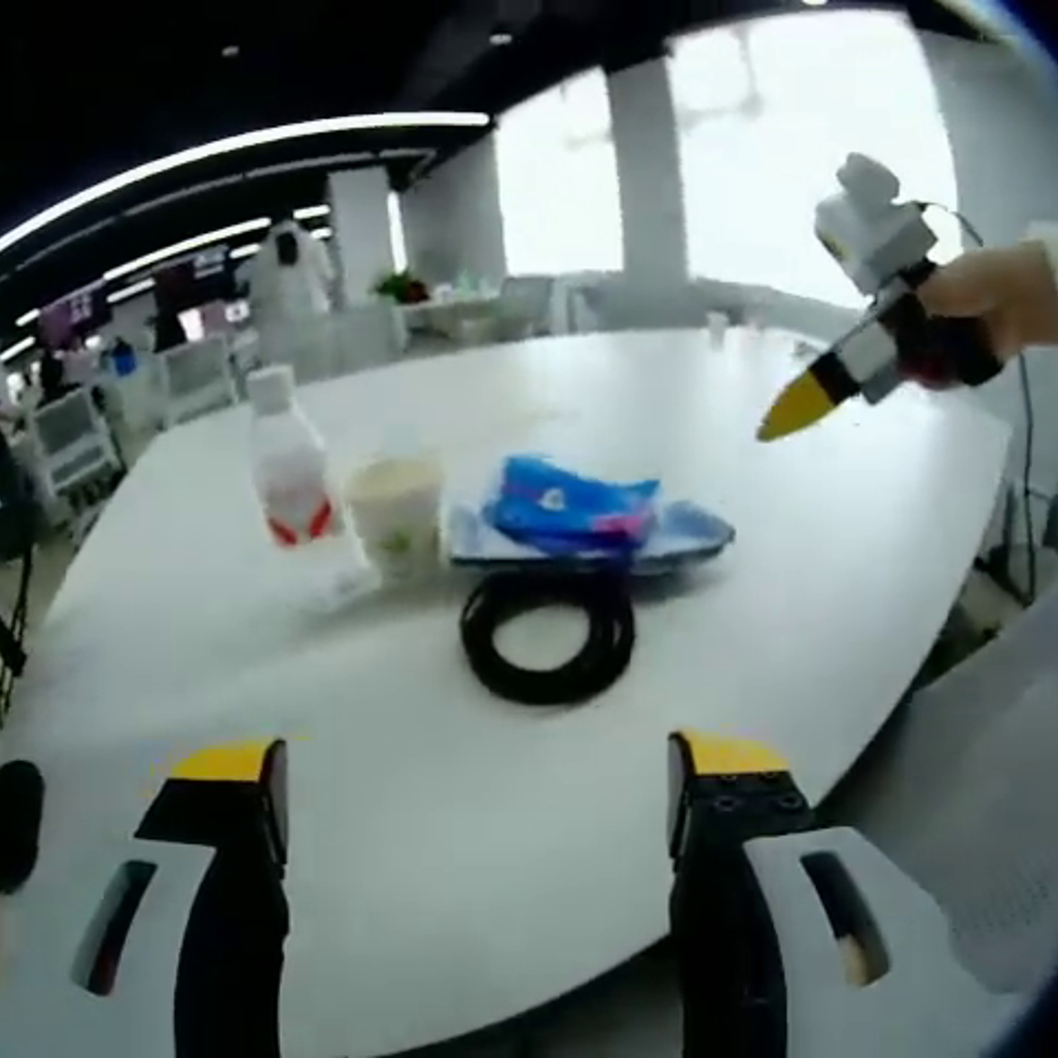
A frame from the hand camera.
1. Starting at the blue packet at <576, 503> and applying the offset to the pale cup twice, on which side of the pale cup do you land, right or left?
Left.
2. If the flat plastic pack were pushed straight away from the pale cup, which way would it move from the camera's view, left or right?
Right.
